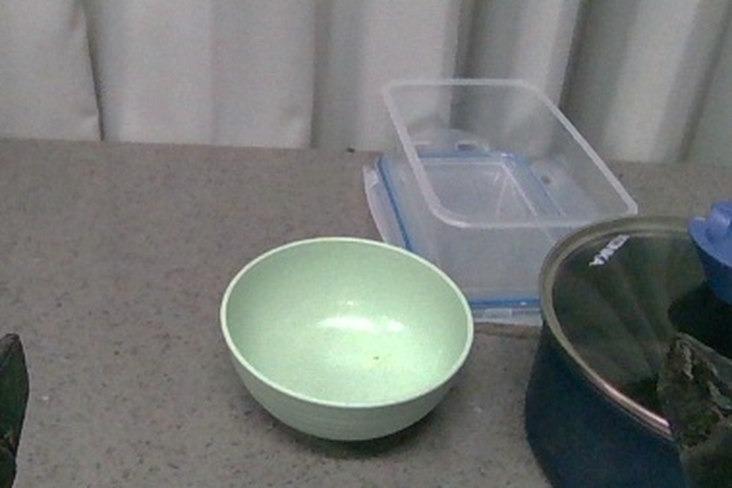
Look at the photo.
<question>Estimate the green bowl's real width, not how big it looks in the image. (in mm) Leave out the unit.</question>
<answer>131</answer>
